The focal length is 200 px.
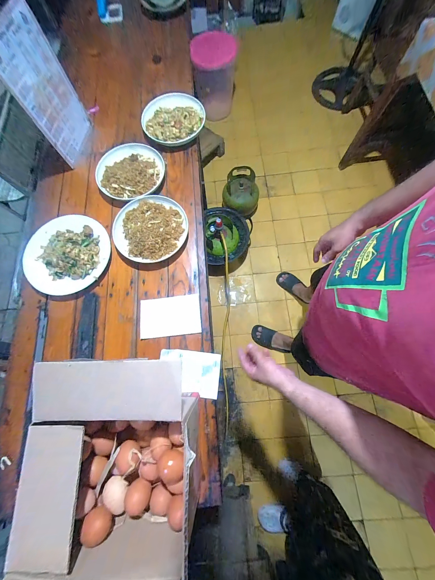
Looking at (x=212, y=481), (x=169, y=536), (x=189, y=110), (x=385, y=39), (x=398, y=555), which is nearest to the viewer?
(x=169, y=536)

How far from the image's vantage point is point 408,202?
16.21 inches

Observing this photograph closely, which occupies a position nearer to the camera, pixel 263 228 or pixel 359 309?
pixel 359 309

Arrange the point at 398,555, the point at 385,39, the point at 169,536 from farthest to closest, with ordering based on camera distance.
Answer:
the point at 385,39 → the point at 398,555 → the point at 169,536

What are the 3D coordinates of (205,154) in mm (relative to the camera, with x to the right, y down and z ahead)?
(-92, -1011, 1513)

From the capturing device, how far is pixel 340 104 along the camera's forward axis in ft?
5.563

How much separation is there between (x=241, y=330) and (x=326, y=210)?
108.3 cm

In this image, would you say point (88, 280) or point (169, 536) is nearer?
point (169, 536)

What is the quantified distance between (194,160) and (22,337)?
2.416 ft

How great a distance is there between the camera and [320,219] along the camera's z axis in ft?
4.756

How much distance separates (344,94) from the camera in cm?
165.1

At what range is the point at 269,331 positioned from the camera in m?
1.245

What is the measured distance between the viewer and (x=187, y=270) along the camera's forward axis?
583mm

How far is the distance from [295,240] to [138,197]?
3.685 feet

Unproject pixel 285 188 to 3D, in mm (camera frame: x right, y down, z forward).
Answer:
(497, -740, 1478)

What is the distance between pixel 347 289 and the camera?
0.324 metres

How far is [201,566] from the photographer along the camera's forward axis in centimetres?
51.9

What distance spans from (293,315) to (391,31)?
225.0 centimetres

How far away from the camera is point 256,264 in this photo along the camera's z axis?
4.523 ft

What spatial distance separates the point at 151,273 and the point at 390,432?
1.953ft

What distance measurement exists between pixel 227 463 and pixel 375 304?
1261 millimetres

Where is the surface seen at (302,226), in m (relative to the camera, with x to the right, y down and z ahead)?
(0.602, -0.450, 1.440)

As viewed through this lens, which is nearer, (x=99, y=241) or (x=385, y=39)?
(x=99, y=241)
